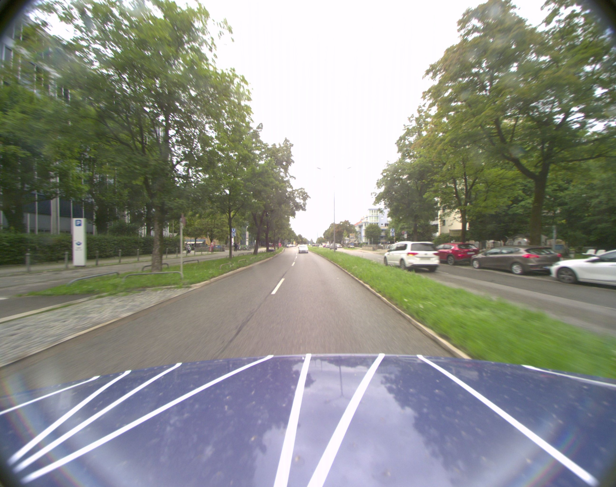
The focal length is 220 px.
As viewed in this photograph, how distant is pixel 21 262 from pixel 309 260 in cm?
1923

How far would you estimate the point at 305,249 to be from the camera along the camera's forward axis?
1454 inches

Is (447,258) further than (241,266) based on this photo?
No

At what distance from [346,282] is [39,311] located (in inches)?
357

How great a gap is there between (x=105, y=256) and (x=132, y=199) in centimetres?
626

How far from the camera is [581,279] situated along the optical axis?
8.10 metres

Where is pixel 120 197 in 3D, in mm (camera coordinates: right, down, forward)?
(-16935, -4284, 19388)

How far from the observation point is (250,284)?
356 inches

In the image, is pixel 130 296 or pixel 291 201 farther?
pixel 291 201

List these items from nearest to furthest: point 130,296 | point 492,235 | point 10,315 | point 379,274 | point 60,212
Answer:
point 10,315, point 130,296, point 379,274, point 60,212, point 492,235

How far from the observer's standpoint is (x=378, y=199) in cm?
2764

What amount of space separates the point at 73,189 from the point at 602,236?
47.4 meters

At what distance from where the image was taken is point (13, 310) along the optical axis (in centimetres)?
552

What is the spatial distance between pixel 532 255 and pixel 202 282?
49.8 feet

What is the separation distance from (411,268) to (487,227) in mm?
30346

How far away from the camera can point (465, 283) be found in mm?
8949

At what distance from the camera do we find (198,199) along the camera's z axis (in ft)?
32.7

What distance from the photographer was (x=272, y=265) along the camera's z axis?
678 inches

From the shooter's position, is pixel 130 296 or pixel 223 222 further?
pixel 223 222

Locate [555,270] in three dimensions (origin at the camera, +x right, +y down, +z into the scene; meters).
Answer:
(10.23, 0.99, 8.97)

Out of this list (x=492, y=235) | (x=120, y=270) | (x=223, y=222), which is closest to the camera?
(x=120, y=270)

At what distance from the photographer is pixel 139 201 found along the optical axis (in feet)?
70.7

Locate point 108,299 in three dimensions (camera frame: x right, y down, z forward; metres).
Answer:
(-6.18, 1.66, 6.65)
